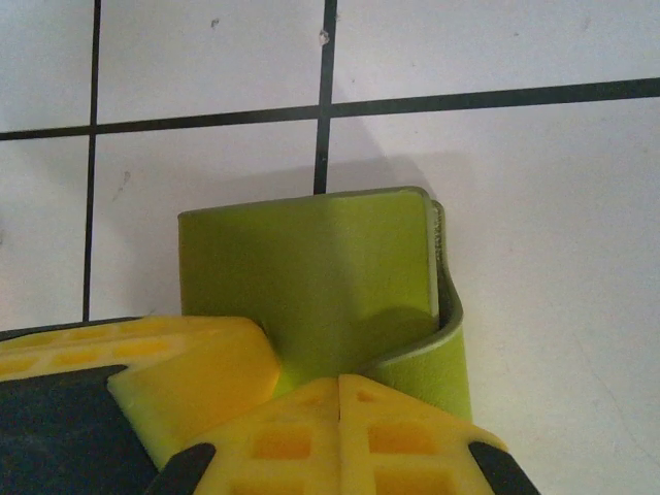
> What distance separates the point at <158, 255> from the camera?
Roughly 14.2 cm.
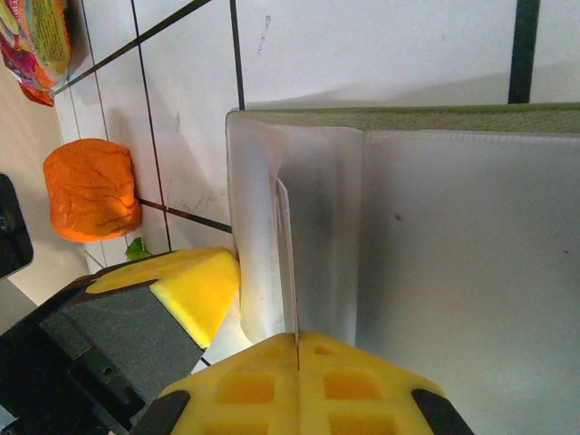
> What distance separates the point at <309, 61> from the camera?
Roughly 11.2 cm.
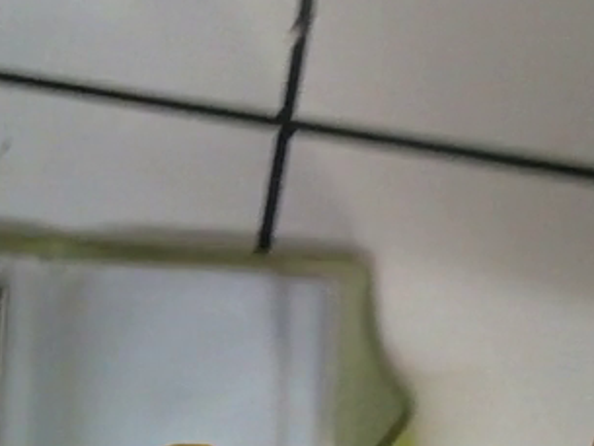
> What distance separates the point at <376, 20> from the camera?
Roughly 17.2 cm.
